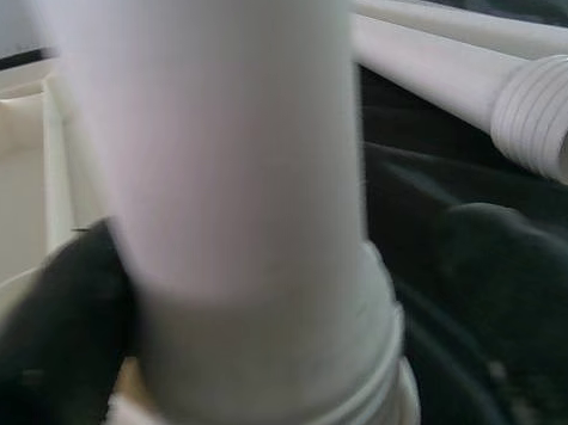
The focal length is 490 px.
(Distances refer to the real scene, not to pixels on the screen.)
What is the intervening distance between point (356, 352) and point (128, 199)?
0.042 meters

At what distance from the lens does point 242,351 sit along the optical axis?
0.235 ft

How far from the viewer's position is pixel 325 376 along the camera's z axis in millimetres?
76

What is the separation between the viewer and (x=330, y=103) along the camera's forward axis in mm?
61

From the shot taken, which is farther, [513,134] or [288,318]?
[513,134]

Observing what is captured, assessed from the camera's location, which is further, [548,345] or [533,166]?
[533,166]

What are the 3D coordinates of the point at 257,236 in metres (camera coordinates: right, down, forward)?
(-0.004, 0.003, 0.065)

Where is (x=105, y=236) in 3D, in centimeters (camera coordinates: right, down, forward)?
(-2.8, 0.4, 7.5)

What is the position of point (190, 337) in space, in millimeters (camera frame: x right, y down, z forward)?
(-14, 18, 72)

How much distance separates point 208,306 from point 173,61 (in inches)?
1.34

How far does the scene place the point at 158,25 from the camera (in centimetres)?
5.3

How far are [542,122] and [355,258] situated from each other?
0.501ft

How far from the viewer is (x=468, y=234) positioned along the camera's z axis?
8.6cm

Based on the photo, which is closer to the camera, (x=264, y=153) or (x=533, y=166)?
(x=264, y=153)

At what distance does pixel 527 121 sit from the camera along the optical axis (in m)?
0.195

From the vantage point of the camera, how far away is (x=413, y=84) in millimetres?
264

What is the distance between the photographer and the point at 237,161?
0.060 m

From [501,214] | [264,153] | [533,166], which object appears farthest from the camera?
[533,166]

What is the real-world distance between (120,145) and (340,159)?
2.9 centimetres

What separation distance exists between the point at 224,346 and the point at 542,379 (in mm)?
44

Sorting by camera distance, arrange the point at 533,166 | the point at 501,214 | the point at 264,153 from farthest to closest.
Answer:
the point at 533,166
the point at 501,214
the point at 264,153

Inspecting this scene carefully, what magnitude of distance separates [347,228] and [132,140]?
3.3cm

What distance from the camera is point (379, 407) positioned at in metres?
0.082
